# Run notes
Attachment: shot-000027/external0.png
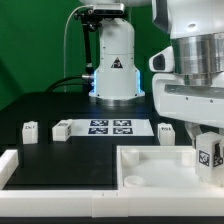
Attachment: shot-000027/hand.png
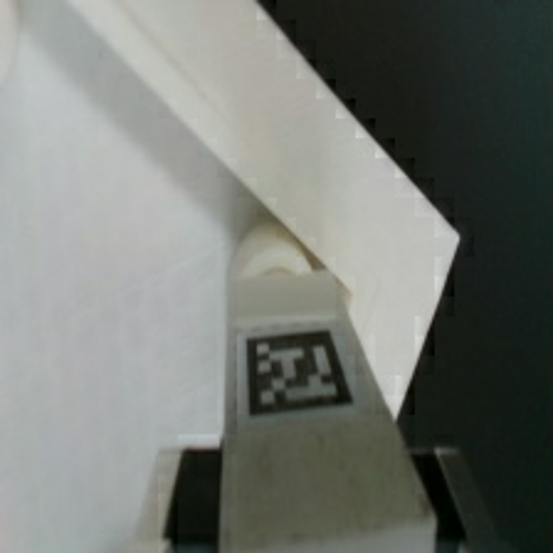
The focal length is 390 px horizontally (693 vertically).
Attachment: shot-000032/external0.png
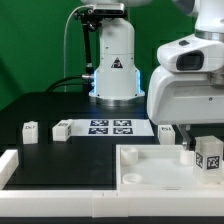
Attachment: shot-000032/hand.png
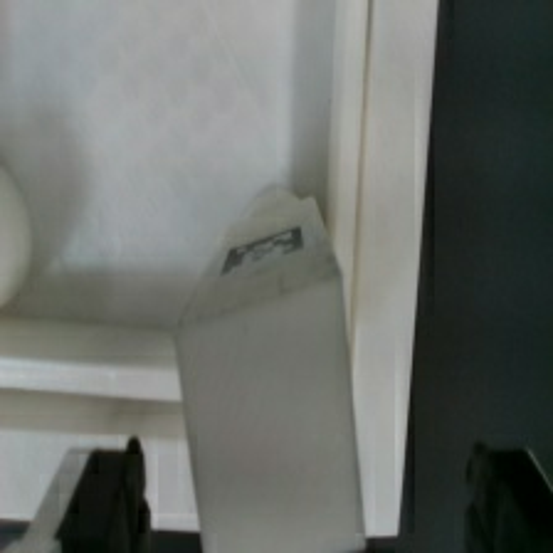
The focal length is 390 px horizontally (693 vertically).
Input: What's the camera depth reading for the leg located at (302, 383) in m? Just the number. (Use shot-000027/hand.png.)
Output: 0.075
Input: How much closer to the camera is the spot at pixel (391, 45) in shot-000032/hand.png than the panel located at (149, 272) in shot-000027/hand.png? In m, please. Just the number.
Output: 0.021
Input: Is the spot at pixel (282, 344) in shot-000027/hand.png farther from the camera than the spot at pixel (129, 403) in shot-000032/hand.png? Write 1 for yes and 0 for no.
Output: 0
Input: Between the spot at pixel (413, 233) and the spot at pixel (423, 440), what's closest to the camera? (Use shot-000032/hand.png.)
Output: spot at pixel (413, 233)
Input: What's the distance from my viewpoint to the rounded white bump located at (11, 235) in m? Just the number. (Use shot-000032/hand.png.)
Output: 0.141
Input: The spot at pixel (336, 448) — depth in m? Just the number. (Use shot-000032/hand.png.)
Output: 0.070
